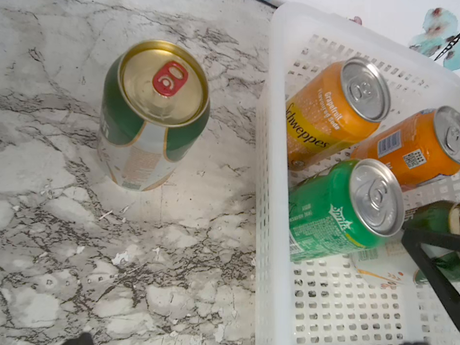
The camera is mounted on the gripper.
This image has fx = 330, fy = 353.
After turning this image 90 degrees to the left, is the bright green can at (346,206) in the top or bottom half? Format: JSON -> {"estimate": "top"}
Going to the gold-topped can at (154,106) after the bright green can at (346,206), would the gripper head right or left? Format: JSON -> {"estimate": "left"}
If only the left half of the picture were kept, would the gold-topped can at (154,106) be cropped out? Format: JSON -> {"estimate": "no"}
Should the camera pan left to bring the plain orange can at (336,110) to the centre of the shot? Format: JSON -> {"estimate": "no"}
